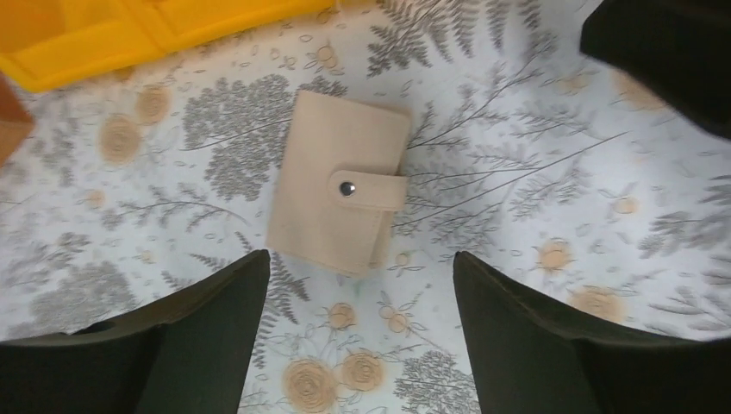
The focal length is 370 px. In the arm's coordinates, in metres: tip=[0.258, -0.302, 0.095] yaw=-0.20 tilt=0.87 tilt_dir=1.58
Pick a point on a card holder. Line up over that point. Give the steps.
Card holder: at (341, 189)
Where the gripper would land: (397, 236)
Error right in the picture: about -0.032 m
Error up in the picture: about 0.030 m
Picture right, in the arm's axes = (cos(yaw), sin(yaw)) = (cos(-0.20), sin(-0.20)) = (0.980, -0.199)
Picture up, in the arm's axes = (-sin(yaw), cos(yaw)) = (0.199, 0.980)
Move = error right * picture right + error up * picture up = -0.032 * (0.980, -0.199) + 0.030 * (0.199, 0.980) = (-0.025, 0.036) m
New position = tip + move = (0.258, -0.302) + (-0.025, 0.036) = (0.233, -0.266) m
Distance to move = sqrt((-0.025)^2 + 0.036^2) = 0.044 m
Lined up to begin with (within 0.02 m)? 0.044 >= 0.02, so no
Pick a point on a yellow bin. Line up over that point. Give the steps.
Yellow bin: at (69, 39)
Where the gripper would land: (397, 236)
Error right in the picture: about -0.209 m
Error up in the picture: about 0.128 m
Picture right, in the arm's axes = (cos(yaw), sin(yaw)) = (cos(-0.20), sin(-0.20)) = (0.980, -0.199)
Picture up, in the arm's axes = (-sin(yaw), cos(yaw)) = (0.199, 0.980)
Move = error right * picture right + error up * picture up = -0.209 * (0.980, -0.199) + 0.128 * (0.199, 0.980) = (-0.179, 0.167) m
New position = tip + move = (0.258, -0.302) + (-0.179, 0.167) = (0.079, -0.135) m
Distance to move = sqrt((-0.179)^2 + 0.167^2) = 0.245 m
Lined up to begin with (within 0.02 m)? 0.245 >= 0.02, so no
